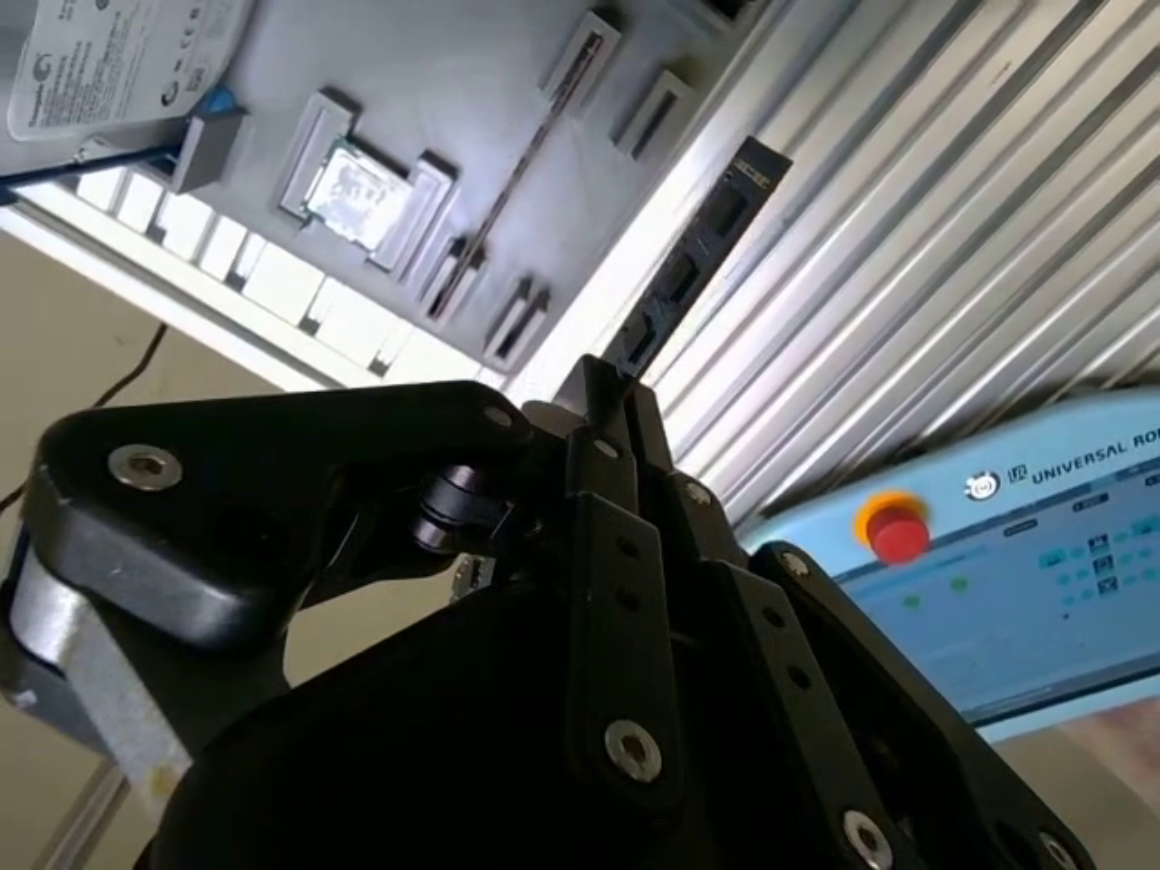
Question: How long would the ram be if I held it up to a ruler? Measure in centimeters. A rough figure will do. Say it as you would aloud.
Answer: five centimetres

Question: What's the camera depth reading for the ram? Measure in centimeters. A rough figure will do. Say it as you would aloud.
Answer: fourteen centimetres

